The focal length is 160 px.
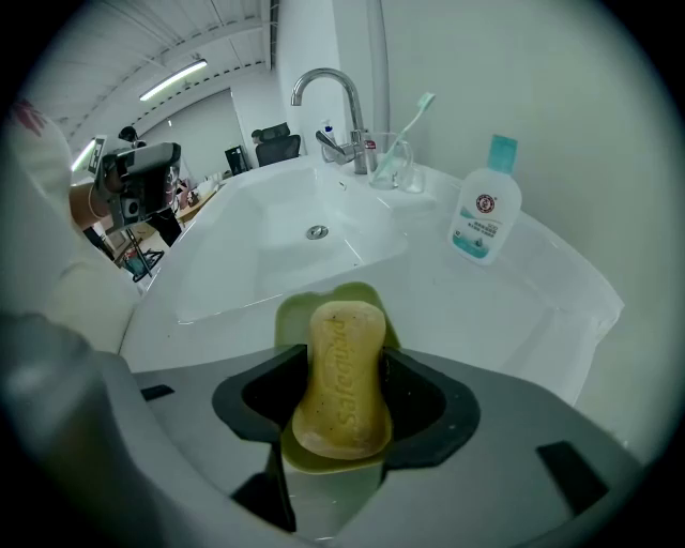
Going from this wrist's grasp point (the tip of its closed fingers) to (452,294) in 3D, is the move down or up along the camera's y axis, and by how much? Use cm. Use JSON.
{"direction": "up", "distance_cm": 3.0}

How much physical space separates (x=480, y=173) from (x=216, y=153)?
4.744 meters

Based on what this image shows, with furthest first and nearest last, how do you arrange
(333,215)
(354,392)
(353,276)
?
(333,215) → (353,276) → (354,392)

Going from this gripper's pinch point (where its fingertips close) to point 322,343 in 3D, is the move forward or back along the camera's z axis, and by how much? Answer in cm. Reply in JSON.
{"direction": "back", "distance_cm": 2.1}

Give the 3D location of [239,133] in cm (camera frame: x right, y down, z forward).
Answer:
(-248.0, -327.6, 278.5)

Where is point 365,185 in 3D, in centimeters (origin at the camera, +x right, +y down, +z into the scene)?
(4.9, -17.8, 31.8)

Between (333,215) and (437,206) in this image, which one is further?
(333,215)

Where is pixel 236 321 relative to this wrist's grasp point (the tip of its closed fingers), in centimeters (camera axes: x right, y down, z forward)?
(-8.8, -0.6, 1.9)

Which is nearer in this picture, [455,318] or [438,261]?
[455,318]

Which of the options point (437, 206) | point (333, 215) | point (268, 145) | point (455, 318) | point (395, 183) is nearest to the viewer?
point (455, 318)

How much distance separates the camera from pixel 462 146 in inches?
11.96

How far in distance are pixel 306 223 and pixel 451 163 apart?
0.476m

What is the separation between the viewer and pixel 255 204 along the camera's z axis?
22.25 inches

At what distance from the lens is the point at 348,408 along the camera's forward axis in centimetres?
6.9

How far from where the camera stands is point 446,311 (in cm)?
11.5

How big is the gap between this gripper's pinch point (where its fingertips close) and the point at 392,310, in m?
0.052

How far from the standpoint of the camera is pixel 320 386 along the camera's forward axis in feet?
0.248

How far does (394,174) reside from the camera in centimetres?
25.8

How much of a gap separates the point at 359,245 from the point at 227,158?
14.992ft

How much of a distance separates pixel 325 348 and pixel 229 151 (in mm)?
4782

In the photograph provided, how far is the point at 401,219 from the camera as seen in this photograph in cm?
22.6

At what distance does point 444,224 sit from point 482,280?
0.097 m

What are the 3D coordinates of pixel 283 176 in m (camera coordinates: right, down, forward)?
(-0.231, -0.364, 0.557)

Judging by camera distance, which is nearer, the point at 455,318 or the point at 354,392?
the point at 354,392

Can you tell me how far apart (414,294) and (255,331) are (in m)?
0.135

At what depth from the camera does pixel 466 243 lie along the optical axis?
0.493ft

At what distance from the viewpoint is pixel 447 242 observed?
6.88 inches
